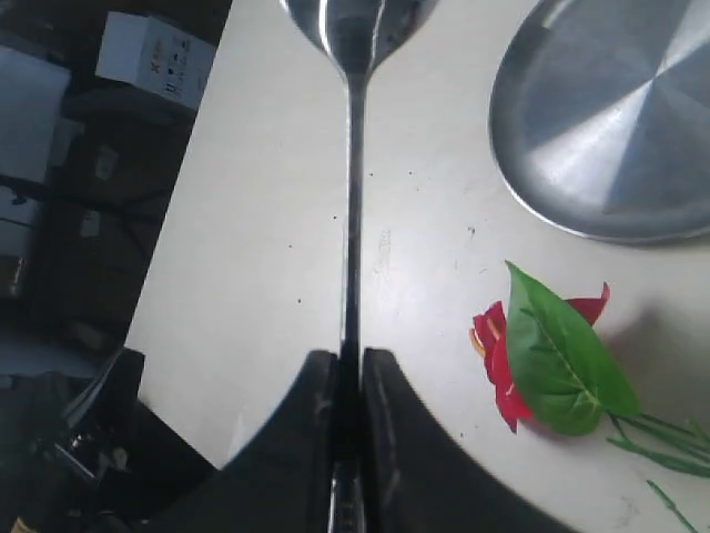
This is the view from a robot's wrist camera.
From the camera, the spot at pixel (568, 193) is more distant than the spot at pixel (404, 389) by 33.6 centimeters.
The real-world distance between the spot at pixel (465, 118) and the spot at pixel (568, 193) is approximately 14.2 centimeters.
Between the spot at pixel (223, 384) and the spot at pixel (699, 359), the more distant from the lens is the spot at pixel (223, 384).
